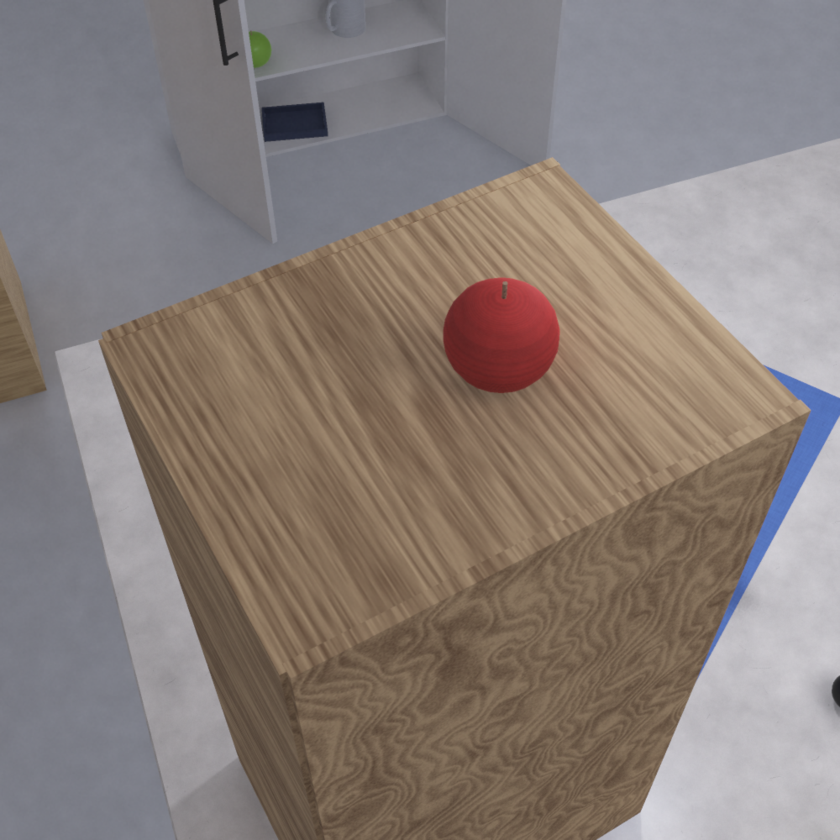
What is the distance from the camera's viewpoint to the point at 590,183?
108.02 inches

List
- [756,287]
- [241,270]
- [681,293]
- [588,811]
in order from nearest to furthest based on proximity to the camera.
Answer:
[681,293], [588,811], [756,287], [241,270]

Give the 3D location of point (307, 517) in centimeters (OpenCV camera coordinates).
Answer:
(-5.6, 4.8, 55.8)

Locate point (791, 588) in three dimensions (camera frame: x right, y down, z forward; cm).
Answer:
(40.3, 18.3, 122.6)

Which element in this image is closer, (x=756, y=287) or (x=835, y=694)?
(x=835, y=694)

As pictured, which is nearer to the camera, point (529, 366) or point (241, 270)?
point (529, 366)

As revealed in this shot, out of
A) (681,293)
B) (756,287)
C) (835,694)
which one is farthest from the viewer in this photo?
(756,287)

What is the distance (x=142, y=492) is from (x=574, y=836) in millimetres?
621

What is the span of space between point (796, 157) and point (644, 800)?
1036 mm

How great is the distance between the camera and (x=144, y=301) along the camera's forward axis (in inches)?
98.48

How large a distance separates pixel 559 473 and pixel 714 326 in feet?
0.46

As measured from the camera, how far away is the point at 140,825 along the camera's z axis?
1.78 metres

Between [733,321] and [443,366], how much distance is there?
0.95m

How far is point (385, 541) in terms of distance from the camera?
54.9 cm

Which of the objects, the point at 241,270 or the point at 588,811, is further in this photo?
the point at 241,270

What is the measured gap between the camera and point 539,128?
8.802 ft

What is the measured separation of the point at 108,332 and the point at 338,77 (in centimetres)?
245.2

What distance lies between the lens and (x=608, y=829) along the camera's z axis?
1.05 meters

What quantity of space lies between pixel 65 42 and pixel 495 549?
2984 mm

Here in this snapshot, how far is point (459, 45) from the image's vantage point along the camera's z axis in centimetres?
272.0

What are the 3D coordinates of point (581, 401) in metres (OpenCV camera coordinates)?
(0.086, -0.010, 0.603)

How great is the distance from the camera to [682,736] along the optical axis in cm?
112.3

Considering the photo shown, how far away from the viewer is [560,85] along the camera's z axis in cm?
299.1
